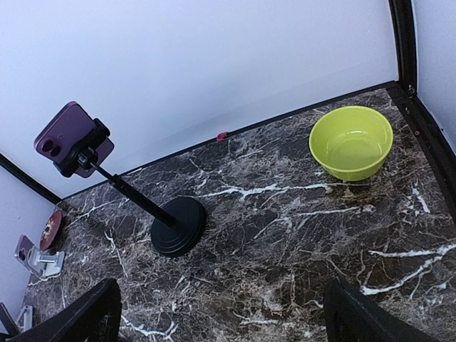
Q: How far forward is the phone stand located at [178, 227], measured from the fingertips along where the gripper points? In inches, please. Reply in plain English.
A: For the fingertips to be even with the phone stand located at [178, 227], the arm must advance 9.8 inches.
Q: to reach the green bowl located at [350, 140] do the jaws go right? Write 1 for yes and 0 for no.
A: 1
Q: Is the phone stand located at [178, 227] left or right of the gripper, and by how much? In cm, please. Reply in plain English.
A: Laterally, the phone stand located at [178, 227] lies away from the gripper tips by 7.1 centimeters to the left.
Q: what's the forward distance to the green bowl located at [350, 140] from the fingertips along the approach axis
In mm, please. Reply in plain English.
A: Ignoring sideways offset, the green bowl located at [350, 140] is ahead of the fingertips along the gripper's pointing direction by 244 millimeters.
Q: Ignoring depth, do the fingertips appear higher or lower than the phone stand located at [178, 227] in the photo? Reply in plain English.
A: In the photo, the fingertips appear lower than the phone stand located at [178, 227].
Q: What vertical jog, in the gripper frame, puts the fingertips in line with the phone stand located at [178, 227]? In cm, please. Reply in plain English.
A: The up/down move of the end effector in its own frame that lines it up with the phone stand located at [178, 227] is 16.2 centimeters down.
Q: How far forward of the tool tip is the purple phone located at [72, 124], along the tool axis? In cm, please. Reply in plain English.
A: The forward distance from the fingertips along the gripper's pointing direction to the purple phone located at [72, 124] is 17.7 centimeters.
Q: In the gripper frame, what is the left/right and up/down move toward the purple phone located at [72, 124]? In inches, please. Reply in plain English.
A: The alignment correction needed for the purple phone located at [72, 124] in the end effector's frame is 6.7 inches to the left and 1.3 inches up.
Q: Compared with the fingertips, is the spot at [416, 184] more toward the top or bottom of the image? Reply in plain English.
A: The spot at [416, 184] is nearer the top of the image than the fingertips.
